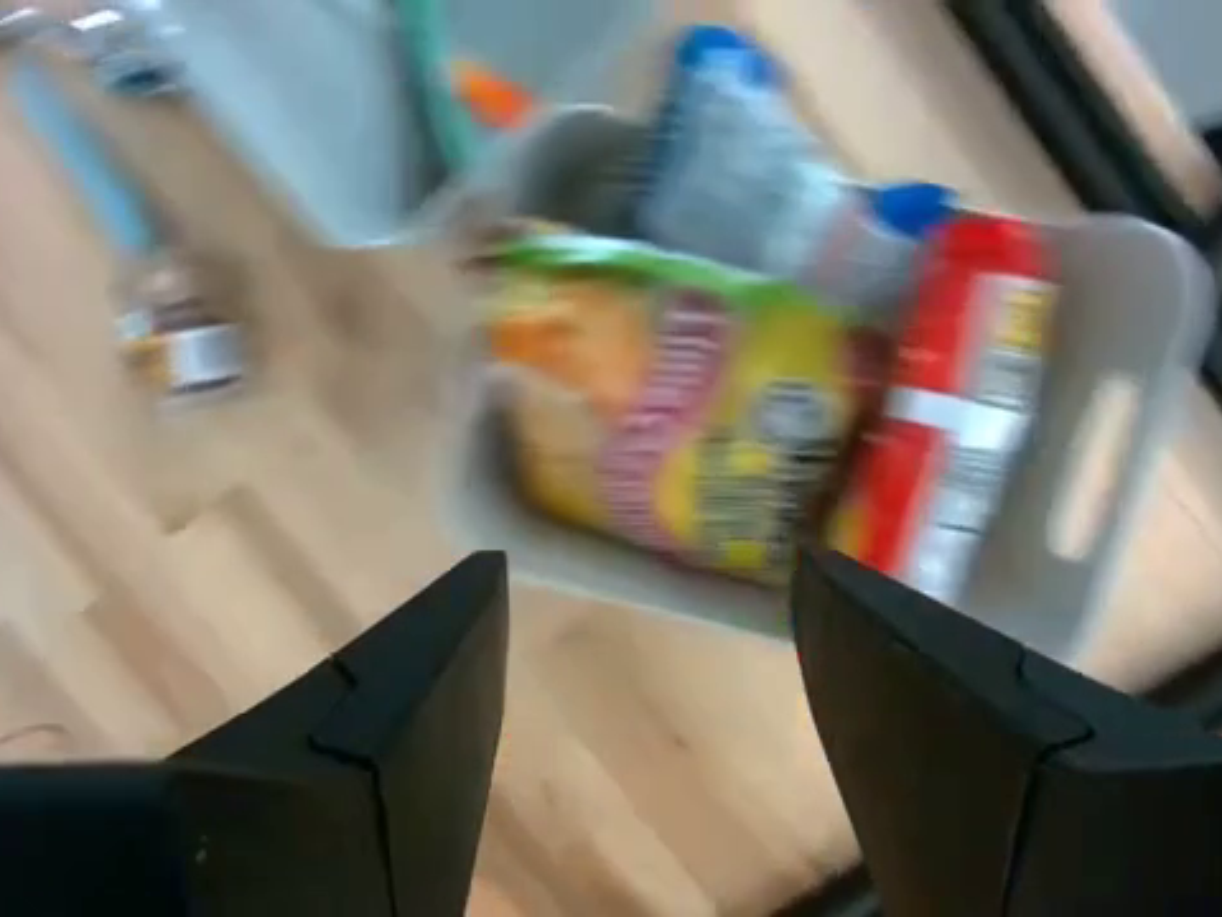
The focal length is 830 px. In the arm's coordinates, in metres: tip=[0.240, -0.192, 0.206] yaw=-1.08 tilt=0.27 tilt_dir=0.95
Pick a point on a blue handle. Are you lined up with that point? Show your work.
Blue handle: at (110, 192)
Where the gripper would land: (684, 471)
Gap right in the picture ≈ -0.221 m
Gap up in the picture ≈ 0.094 m
Picture right, in the arm's axes = (cos(yaw), sin(yaw)) = (cos(-1.08), sin(-1.08)) = (0.471, -0.882)
Picture up, in the arm's axes = (-sin(yaw), cos(yaw)) = (0.882, 0.471)
Move = gap right * picture right + gap up * picture up = -0.221 * (0.471, -0.882) + 0.094 * (0.882, 0.471) = (-0.021, 0.239) m
Goal = tip + move = (0.240, -0.192) + (-0.021, 0.239) = (0.219, 0.047) m
Length of the move = sqrt((-0.021)^2 + 0.239^2) = 0.240 m
Lined up (within 0.02 m)? 0.240 >= 0.02, so no
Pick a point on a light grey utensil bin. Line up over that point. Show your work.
Light grey utensil bin: at (1134, 317)
Where the gripper would land: (684, 471)
Gap right in the picture ≈ 0.126 m
Gap up in the picture ≈ 0.043 m
Picture right, in the arm's axes = (cos(yaw), sin(yaw)) = (cos(-1.08), sin(-1.08)) = (0.471, -0.882)
Picture up, in the arm's axes = (-sin(yaw), cos(yaw)) = (0.882, 0.471)
Move = gap right * picture right + gap up * picture up = 0.126 * (0.471, -0.882) + 0.043 * (0.882, 0.471) = (0.097, -0.091) m
Goal = tip + move = (0.240, -0.192) + (0.097, -0.091) = (0.337, -0.283) m
Length of the move = sqrt(0.097^2 + (-0.091)^2) = 0.133 m
Lined up before moving (within 0.02 m)? 0.133 >= 0.02, so no
